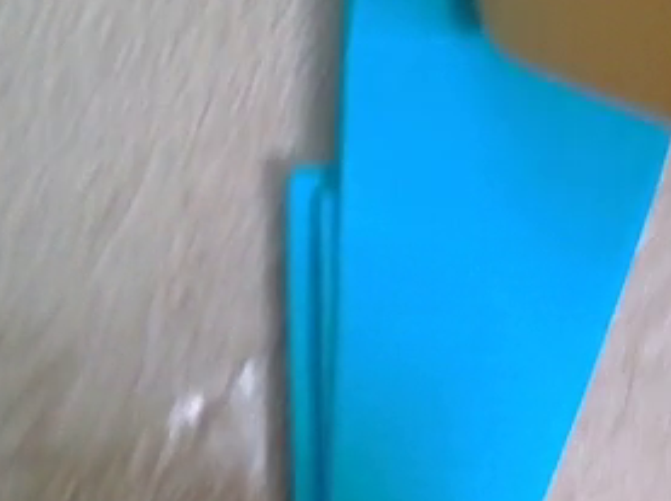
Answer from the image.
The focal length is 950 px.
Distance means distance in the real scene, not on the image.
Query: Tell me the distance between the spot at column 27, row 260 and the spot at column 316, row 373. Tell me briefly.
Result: About 2.4 cm, straight-line.
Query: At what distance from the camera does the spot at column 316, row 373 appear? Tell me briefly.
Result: It's roughly 7.9 cm from the lens.
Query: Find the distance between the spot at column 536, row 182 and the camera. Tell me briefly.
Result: Depth: 8.4 cm.
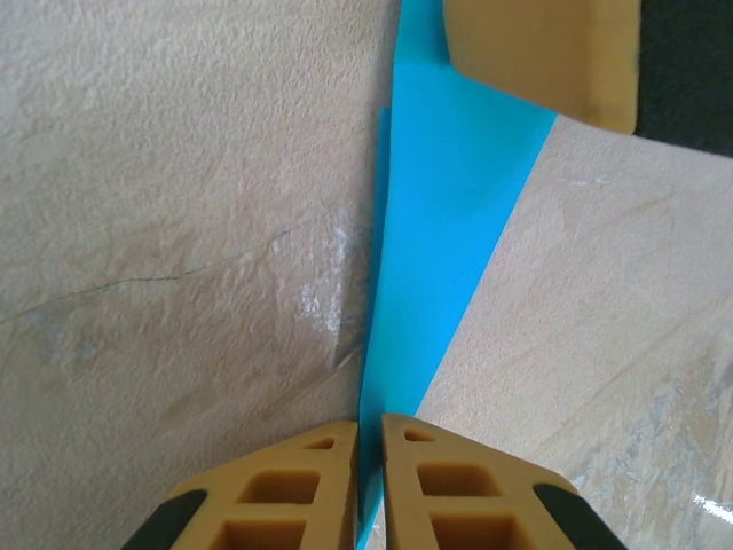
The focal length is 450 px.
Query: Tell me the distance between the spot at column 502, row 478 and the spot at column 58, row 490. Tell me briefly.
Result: About 6.9 cm, straight-line.
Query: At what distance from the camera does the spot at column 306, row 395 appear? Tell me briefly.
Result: It's roughly 8.7 cm from the lens.
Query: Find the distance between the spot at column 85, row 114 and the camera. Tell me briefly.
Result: Depth: 6.4 cm.
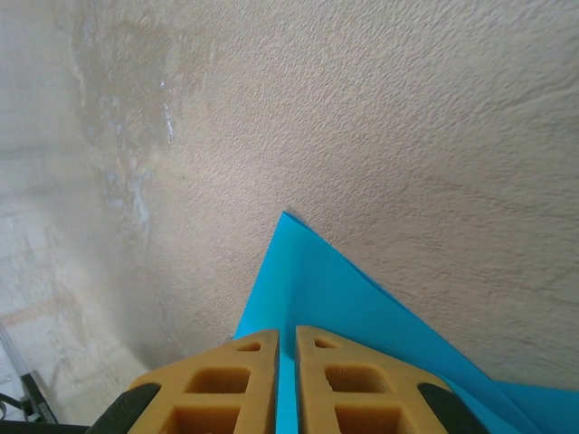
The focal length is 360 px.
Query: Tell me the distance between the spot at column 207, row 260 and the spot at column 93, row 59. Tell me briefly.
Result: About 9.7 cm, straight-line.
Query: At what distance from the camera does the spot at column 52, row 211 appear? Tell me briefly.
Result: It's roughly 23.0 cm from the lens.
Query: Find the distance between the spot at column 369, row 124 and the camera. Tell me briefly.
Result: Depth: 6.8 cm.
